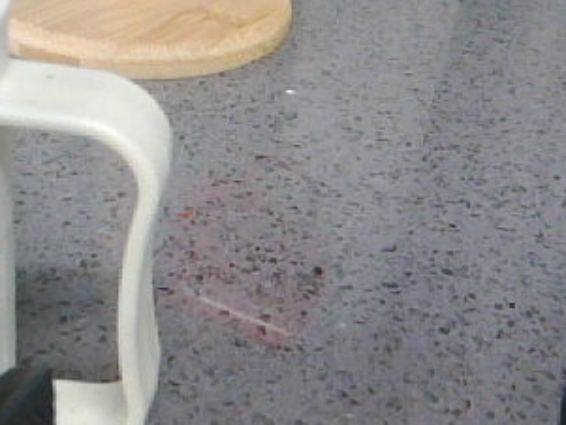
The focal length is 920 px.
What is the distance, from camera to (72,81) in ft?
0.48

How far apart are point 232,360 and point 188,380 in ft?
0.04

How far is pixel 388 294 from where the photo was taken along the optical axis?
0.806ft

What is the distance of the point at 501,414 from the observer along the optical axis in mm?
213

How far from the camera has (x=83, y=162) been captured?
0.28 meters

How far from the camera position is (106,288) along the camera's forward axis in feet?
0.77

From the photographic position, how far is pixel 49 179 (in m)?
0.27

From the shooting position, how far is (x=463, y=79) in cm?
36.2

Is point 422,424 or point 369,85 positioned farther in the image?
point 369,85

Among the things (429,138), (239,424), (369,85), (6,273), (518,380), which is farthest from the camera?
(369,85)

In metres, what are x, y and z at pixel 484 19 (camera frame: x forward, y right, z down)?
(0.418, 0.091, -0.087)

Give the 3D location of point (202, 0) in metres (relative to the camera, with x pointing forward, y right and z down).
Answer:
(0.367, -0.032, -0.084)

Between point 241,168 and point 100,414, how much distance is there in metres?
0.12

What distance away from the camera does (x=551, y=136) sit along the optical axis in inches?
13.00

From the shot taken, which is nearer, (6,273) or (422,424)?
(6,273)

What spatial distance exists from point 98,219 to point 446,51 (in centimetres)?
18.5

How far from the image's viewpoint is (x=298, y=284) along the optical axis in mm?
245

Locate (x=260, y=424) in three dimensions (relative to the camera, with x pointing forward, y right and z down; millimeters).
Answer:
(203, -5, 46)

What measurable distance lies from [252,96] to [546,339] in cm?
14.3

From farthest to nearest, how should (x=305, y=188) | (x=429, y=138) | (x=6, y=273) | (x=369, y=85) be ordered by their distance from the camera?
(x=369, y=85) → (x=429, y=138) → (x=305, y=188) → (x=6, y=273)

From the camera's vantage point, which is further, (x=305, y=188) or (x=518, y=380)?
(x=305, y=188)

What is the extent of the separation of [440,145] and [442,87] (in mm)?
46

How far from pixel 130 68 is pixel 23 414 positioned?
24.0 cm
